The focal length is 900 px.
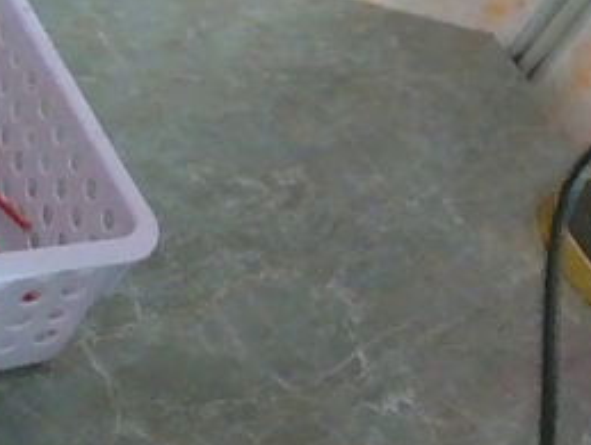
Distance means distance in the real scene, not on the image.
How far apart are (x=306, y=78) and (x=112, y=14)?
0.13m

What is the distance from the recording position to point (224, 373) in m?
0.41

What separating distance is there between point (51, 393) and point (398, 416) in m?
0.17

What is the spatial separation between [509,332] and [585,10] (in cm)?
42.9

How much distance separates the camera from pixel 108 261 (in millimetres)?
305

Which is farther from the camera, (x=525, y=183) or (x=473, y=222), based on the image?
(x=525, y=183)

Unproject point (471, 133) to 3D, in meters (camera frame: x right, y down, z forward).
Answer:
(0.136, -0.069, 0.685)

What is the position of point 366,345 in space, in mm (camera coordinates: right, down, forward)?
(37, 64, 462)

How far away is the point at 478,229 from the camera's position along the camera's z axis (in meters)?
0.59

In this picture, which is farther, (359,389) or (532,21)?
(532,21)

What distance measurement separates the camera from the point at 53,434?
1.141 feet

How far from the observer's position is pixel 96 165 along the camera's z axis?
13.47 inches

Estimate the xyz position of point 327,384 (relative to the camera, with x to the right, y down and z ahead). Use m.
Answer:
(0.016, 0.078, 0.430)

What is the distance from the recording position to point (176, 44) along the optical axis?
0.57 metres

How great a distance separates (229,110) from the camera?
0.55 m

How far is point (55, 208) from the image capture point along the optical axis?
0.36m

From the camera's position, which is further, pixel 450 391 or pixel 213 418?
pixel 450 391

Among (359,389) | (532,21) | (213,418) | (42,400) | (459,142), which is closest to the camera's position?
(42,400)

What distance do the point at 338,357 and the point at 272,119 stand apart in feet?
0.59

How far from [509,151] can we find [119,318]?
395 mm

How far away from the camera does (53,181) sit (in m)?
0.36

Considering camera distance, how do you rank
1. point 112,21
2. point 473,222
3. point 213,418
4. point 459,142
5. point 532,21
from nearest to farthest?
point 213,418 < point 112,21 < point 473,222 < point 459,142 < point 532,21

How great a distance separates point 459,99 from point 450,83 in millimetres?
21
